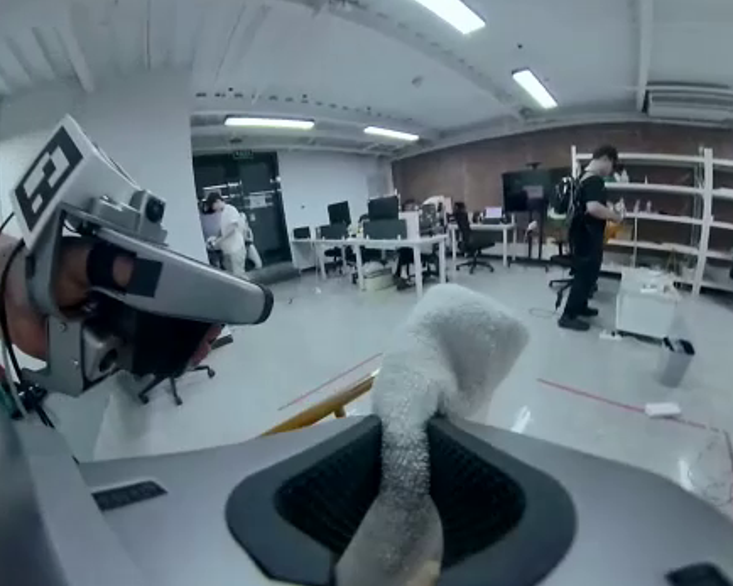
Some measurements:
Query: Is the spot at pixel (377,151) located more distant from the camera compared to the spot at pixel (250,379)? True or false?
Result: true
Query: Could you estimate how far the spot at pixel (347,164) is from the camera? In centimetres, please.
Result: roughly 544 cm
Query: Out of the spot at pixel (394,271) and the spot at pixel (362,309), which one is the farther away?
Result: the spot at pixel (394,271)
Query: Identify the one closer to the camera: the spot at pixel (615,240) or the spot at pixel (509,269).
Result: the spot at pixel (615,240)
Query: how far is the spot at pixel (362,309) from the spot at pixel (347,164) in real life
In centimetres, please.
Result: roughly 392 cm
